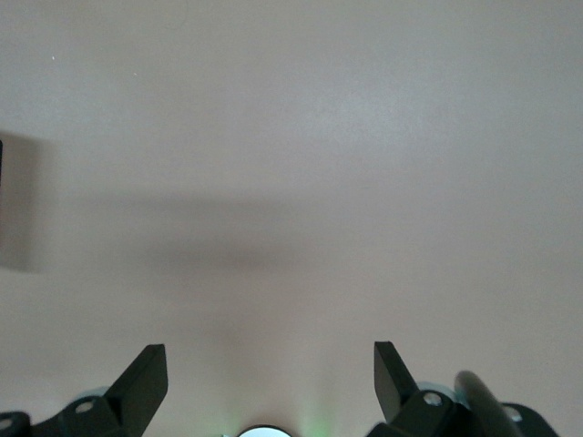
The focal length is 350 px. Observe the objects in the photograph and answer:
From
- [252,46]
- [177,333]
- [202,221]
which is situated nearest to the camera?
[252,46]

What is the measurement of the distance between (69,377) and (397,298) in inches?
26.25

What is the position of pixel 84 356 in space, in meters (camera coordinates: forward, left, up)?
(0.692, 0.415, -0.271)

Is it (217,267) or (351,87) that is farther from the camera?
(217,267)

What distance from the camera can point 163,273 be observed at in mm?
651

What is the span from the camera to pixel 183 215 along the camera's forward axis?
2.061 feet

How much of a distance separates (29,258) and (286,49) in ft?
1.979

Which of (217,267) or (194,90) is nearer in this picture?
(194,90)

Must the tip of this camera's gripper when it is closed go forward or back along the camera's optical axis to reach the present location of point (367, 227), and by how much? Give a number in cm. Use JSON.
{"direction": "forward", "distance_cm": 45.5}

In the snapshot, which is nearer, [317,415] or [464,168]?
[464,168]

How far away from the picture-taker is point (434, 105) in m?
0.575

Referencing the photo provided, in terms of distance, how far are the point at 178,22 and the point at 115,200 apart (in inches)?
12.68

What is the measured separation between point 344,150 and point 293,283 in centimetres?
25.3

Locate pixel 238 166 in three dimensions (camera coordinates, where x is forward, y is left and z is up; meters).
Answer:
(0.608, 0.096, 0.093)

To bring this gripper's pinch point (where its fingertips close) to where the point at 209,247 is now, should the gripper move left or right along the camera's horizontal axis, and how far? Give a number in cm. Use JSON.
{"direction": "left", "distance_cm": 14.1}

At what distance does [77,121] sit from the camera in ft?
1.981

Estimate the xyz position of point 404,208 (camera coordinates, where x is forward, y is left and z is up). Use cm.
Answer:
(61.0, -19.2, 2.1)

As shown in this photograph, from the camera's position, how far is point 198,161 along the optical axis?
60.9 cm

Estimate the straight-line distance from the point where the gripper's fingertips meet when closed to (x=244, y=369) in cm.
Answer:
57.4

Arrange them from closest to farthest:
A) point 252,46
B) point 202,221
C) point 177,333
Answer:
point 252,46 < point 202,221 < point 177,333

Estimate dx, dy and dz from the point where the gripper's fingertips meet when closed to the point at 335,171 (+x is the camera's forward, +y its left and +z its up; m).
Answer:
(0.439, -0.082, 0.142)

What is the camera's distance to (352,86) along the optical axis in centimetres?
57.5

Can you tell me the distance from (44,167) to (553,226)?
2.955 ft

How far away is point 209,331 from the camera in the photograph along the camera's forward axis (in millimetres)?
670

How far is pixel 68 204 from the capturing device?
633 mm

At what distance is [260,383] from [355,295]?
0.853 feet

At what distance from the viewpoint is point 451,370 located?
0.665 metres
